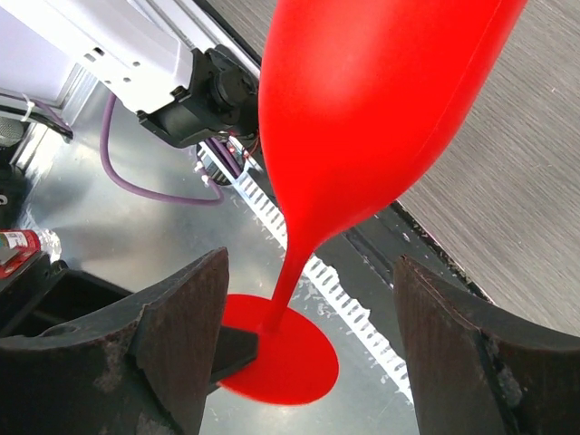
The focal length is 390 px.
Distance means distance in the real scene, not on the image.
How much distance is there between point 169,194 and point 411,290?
49.2cm

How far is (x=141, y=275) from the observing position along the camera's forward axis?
1.932 ft

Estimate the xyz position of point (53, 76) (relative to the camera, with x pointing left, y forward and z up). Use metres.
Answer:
(0.374, 0.642, 0.224)

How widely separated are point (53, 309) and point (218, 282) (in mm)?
58

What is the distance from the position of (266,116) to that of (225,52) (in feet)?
1.349

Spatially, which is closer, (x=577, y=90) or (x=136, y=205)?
(x=577, y=90)

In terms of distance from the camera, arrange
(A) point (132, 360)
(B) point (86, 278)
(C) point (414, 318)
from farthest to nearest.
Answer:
(B) point (86, 278) > (C) point (414, 318) > (A) point (132, 360)

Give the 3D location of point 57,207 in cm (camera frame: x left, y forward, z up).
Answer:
(38.9, 67.9, 1.8)

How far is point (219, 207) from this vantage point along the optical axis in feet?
1.708

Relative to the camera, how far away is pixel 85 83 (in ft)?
2.099

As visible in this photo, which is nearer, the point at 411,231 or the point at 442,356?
the point at 442,356

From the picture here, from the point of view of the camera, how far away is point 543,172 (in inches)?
13.73

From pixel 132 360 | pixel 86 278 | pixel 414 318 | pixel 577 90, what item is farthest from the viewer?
pixel 577 90

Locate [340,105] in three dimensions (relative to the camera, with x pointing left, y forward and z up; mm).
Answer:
(-17, 128, 37)

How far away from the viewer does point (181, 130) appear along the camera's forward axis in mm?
380

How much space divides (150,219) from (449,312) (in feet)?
1.788

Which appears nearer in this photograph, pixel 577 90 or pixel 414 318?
pixel 414 318

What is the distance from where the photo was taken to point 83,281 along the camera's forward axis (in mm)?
152

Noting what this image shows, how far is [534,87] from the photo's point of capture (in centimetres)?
35.1

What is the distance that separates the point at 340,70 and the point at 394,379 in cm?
37.9

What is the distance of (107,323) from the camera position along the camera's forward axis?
84mm

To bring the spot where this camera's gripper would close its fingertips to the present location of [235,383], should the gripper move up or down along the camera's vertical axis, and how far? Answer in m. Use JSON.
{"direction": "down", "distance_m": 0.046}

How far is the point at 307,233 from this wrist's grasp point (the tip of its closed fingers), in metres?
0.014

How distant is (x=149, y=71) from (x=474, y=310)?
0.316 m

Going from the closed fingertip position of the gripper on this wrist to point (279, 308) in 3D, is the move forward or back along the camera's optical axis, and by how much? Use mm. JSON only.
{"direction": "forward", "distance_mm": 25}

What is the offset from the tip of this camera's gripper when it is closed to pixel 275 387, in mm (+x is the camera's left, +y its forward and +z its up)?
(12, 5, -50)

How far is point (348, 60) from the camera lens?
121 mm
